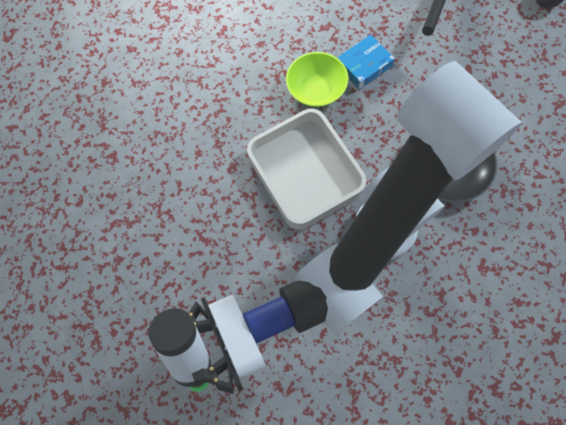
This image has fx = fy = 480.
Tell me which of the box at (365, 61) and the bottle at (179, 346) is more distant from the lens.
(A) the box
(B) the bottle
(A)
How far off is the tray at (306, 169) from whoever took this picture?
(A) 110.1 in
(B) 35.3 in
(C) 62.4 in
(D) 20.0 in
(B)
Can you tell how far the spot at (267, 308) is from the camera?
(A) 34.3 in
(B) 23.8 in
(B)
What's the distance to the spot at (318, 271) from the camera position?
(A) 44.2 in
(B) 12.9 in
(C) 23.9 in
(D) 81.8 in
(C)
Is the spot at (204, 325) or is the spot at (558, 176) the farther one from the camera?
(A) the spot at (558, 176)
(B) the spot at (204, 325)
(A)
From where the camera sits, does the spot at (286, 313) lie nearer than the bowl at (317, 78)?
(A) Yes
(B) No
(A)
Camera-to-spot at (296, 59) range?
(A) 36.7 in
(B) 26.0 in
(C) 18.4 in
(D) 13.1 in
(A)
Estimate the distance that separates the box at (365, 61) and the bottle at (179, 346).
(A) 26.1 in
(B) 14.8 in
(A)
